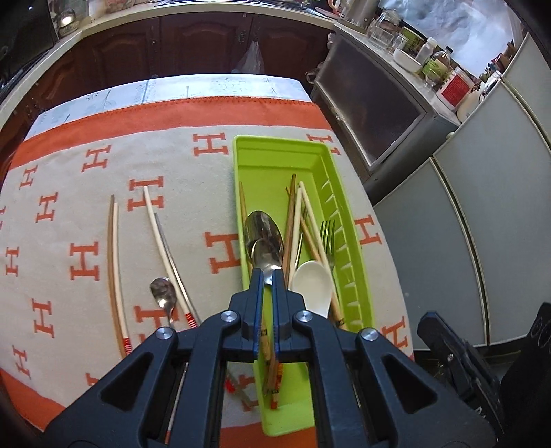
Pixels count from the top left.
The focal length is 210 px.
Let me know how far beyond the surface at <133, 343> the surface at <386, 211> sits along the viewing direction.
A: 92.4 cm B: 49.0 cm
B
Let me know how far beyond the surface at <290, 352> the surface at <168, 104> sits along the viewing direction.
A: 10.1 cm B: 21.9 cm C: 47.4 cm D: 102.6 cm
B
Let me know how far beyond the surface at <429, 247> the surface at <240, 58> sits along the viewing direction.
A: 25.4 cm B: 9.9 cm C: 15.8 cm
A
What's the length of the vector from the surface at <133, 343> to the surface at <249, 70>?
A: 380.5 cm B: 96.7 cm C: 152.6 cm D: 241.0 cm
B
